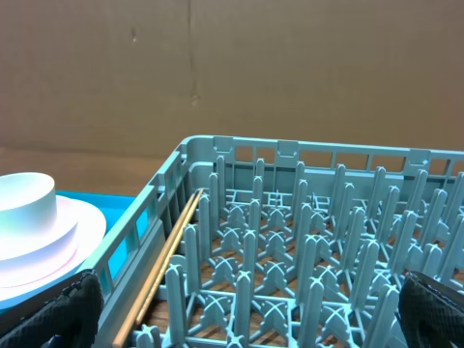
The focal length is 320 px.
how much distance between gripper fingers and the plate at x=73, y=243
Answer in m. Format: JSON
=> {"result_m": 0.310}
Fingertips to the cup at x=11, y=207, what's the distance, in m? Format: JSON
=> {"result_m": 0.293}
